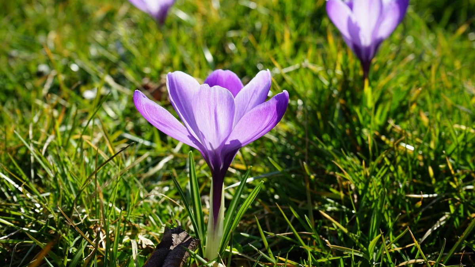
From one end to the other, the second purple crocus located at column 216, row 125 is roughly eight centimetres.
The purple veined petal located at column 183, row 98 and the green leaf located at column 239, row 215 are six centimetres apart.
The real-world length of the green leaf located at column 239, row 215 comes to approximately four centimetres.
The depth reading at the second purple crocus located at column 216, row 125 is twenty-six centimetres.
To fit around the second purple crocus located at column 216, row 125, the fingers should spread six centimetres.
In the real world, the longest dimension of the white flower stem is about three centimetres.
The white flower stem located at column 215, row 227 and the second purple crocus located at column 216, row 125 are five centimetres apart.
